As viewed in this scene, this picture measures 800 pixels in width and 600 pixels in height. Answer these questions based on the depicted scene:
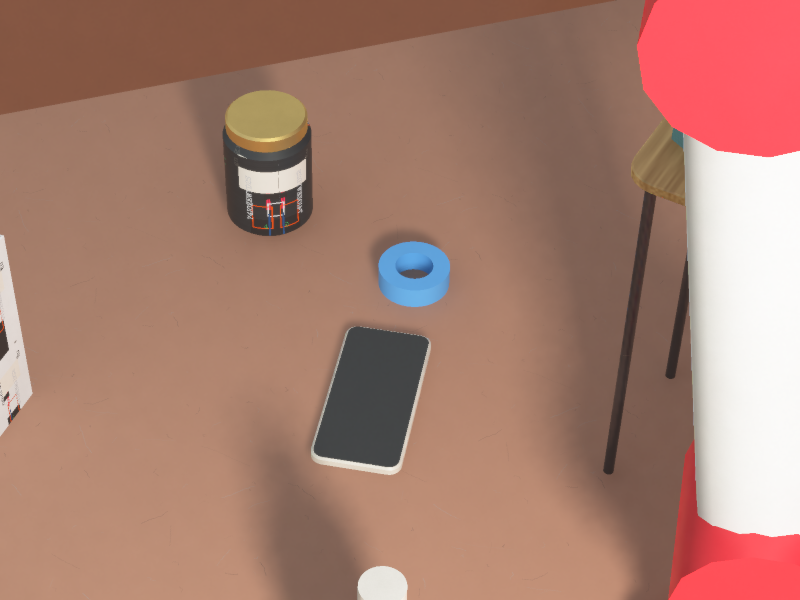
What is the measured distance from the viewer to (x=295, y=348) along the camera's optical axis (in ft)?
4.809

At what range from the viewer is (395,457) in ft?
4.505

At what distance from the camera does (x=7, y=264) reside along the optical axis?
1324mm

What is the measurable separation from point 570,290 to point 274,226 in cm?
25.9

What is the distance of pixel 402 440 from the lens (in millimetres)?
1386

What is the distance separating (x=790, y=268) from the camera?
90.3 cm

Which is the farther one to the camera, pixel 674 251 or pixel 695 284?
pixel 674 251

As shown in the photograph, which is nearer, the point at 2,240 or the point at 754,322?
the point at 754,322

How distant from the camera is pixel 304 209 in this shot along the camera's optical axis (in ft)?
5.102

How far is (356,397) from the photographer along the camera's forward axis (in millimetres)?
1417

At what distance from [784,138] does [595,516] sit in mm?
574

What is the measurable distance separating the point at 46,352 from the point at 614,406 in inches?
18.29

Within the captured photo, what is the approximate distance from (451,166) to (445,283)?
169mm

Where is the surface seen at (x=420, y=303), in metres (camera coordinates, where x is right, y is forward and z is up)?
(0.017, 1.501, -0.003)

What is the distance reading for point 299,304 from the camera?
4.930ft

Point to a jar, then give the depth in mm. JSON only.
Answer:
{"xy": [268, 163], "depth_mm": 1498}

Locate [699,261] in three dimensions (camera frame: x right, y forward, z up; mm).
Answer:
(155, 930, 20)

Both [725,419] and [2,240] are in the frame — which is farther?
[2,240]
